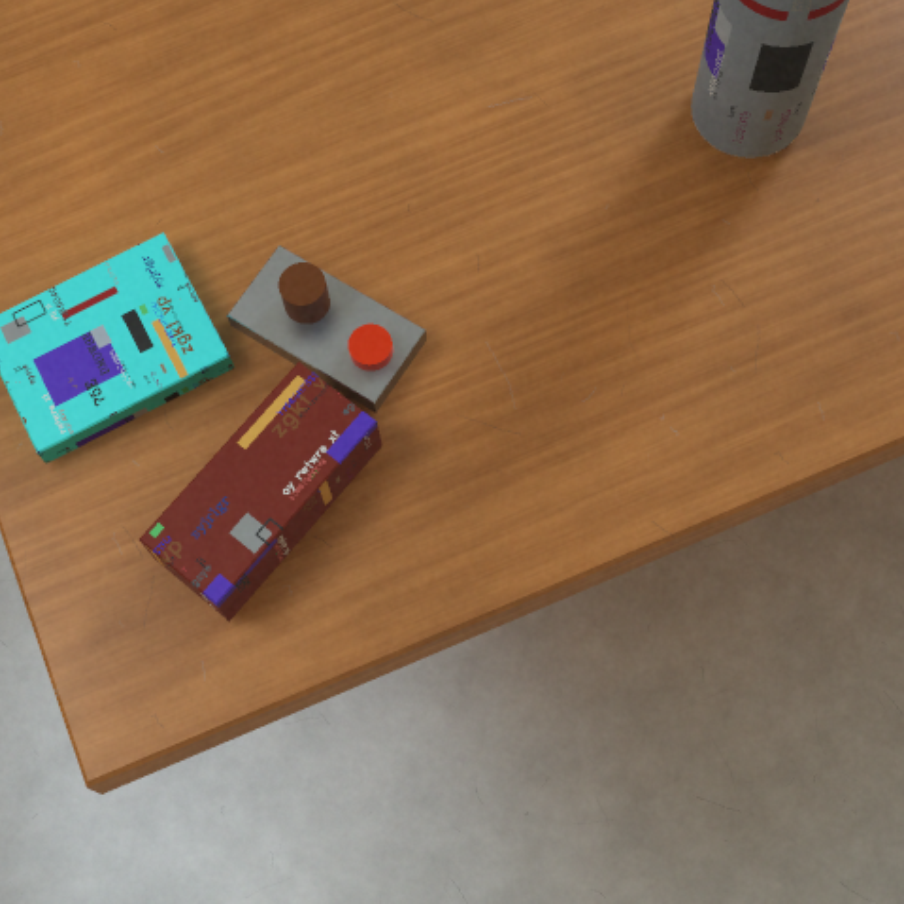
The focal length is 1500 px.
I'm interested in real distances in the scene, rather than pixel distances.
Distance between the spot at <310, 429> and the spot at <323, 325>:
6.1 cm
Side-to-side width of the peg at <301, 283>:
2.1 cm
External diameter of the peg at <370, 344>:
2.0 cm
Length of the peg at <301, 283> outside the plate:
2.0 cm
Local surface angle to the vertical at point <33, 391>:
90 degrees
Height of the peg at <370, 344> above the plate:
0.7 cm
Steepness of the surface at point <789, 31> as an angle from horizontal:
90 degrees
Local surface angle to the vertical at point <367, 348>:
90 degrees
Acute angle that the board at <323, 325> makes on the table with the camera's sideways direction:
33 degrees
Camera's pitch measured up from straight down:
19 degrees
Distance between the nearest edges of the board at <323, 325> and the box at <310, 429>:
0.7 cm
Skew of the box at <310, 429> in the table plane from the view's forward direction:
44 degrees
